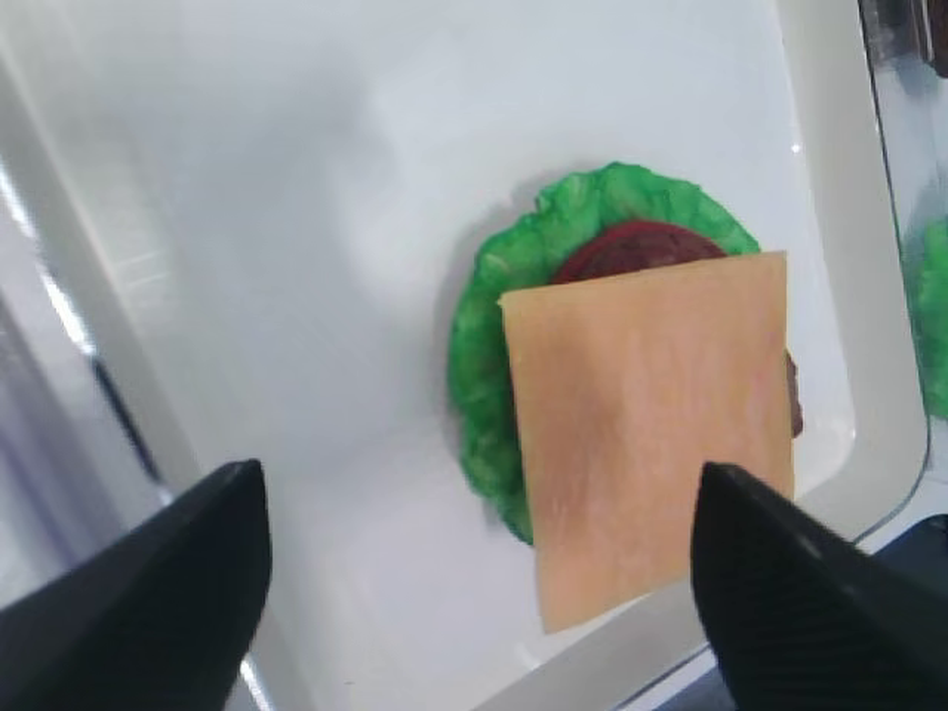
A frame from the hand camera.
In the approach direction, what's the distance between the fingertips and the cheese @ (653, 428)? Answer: Approximately 5.8 cm
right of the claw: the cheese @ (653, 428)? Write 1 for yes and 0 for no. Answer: 1
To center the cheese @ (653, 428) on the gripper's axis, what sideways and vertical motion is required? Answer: Right by 4.5 cm and down by 2.2 cm
